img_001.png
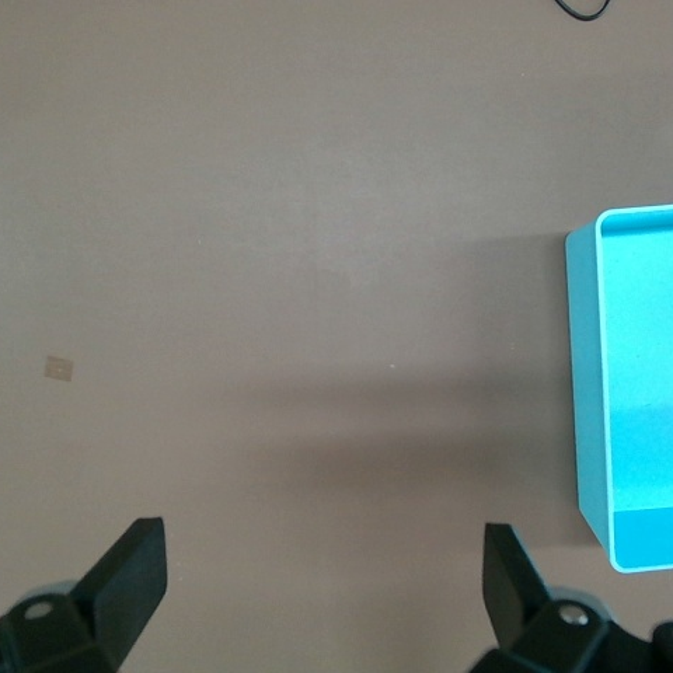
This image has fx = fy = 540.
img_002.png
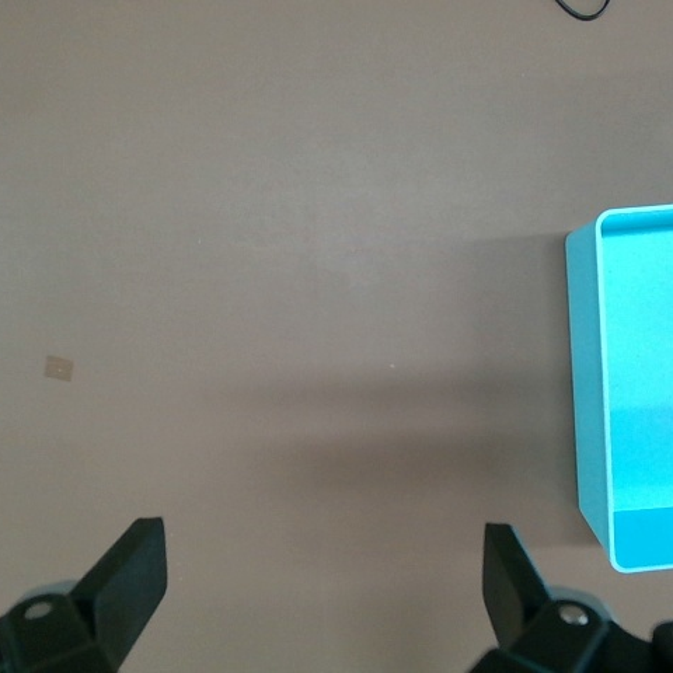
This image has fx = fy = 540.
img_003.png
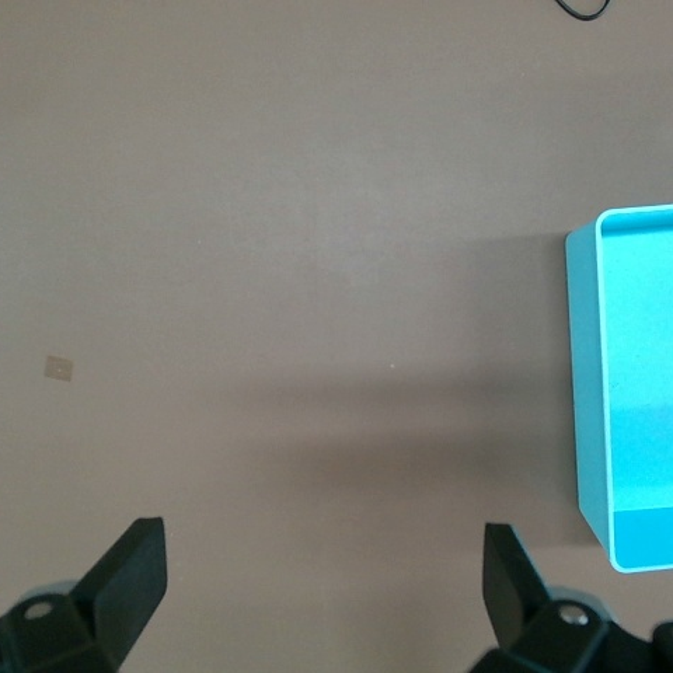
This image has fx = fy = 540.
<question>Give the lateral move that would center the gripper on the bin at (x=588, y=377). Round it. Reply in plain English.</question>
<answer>That's 23 centimetres to the right.</answer>
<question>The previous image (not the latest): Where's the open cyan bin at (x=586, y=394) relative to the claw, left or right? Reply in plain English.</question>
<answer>Right, I think.</answer>
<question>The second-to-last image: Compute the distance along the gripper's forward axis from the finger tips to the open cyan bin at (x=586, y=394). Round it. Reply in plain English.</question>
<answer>Around 35 centimetres forward.</answer>
